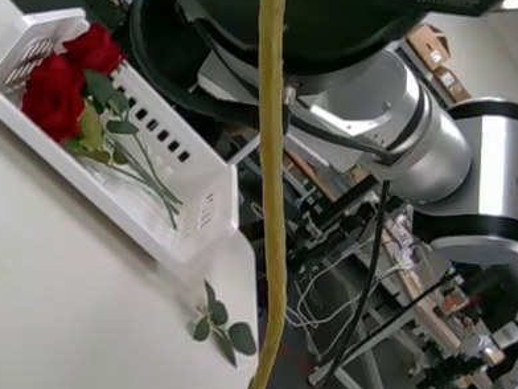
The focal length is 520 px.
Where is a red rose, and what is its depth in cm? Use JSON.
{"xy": [53, 94], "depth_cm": 64.4}
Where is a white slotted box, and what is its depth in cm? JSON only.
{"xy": [209, 209], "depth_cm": 78.9}
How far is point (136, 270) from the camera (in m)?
0.66
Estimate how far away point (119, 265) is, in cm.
63.6
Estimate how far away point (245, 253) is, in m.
1.02
